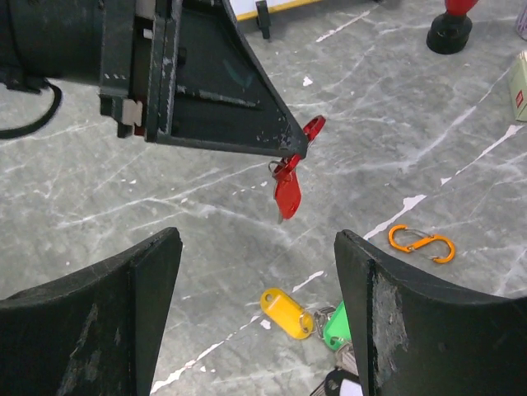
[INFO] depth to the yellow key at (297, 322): 25.5 cm
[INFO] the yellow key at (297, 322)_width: 2.2 cm
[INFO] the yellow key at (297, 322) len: 4.8 cm
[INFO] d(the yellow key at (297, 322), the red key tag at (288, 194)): 11.5 cm
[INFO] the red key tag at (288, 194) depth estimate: 19.9 cm
